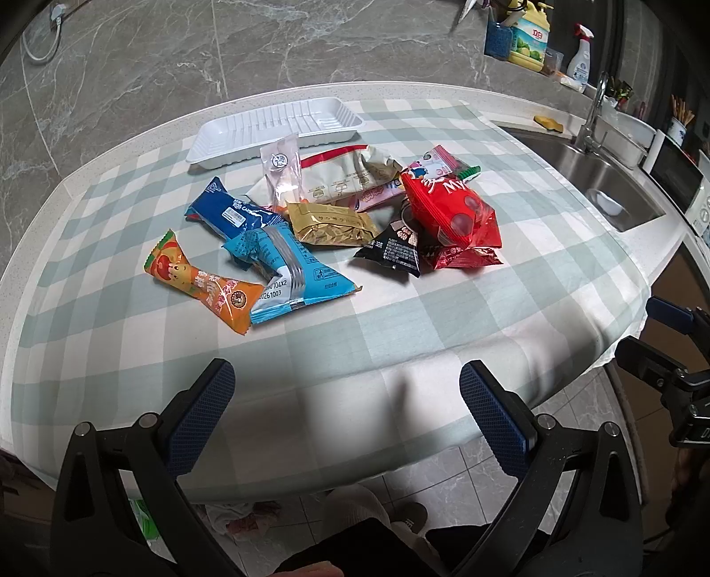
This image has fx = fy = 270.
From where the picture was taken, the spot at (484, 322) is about 8.7 inches away.
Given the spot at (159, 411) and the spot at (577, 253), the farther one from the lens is the spot at (577, 253).
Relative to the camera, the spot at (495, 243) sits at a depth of 9.7 inches.
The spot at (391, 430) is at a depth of 6.6 inches.
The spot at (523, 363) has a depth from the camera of 7.2 inches.
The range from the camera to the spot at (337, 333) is 8.5 inches.
